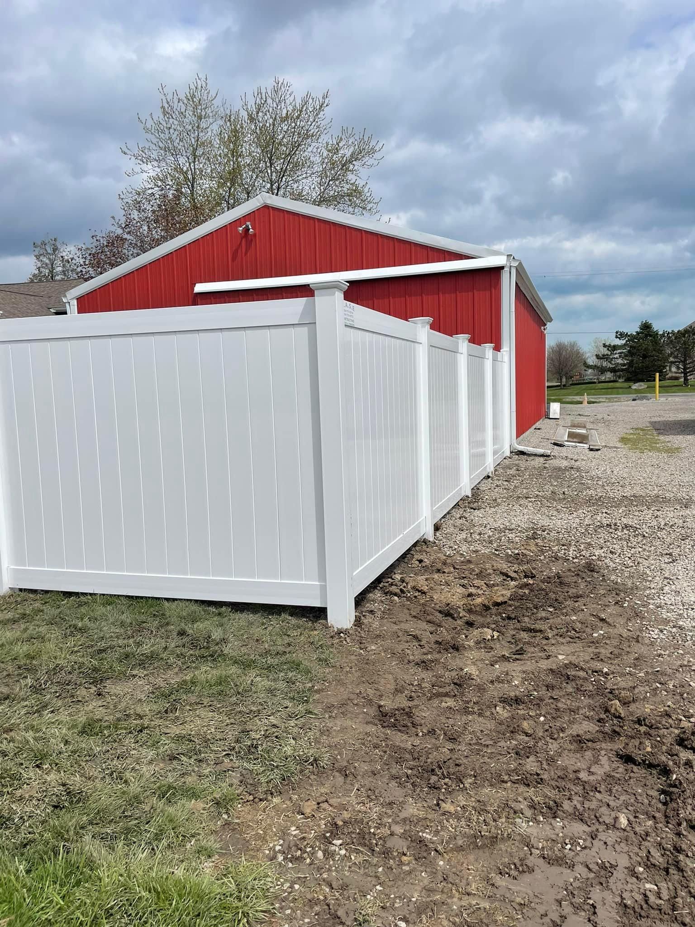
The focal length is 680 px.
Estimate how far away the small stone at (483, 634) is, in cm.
393.9
